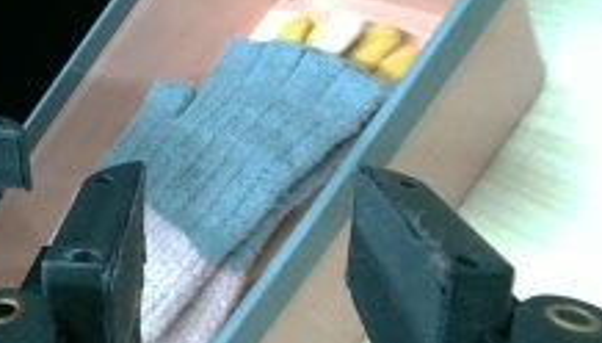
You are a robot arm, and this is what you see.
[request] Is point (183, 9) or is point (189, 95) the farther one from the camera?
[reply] That would be point (183, 9).
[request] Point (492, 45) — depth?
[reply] Depth: 22.0cm.
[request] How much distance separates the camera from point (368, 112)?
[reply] Roughly 24.9cm.
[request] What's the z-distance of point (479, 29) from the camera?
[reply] Looks like 20.2cm.
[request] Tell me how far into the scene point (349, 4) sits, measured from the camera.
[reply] I'd say 34.6cm.
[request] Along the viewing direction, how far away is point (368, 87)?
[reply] Around 25.3cm.
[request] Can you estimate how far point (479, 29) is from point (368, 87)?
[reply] Around 5.9cm, point to point.
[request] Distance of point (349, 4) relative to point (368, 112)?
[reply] Estimated: 12.0cm.
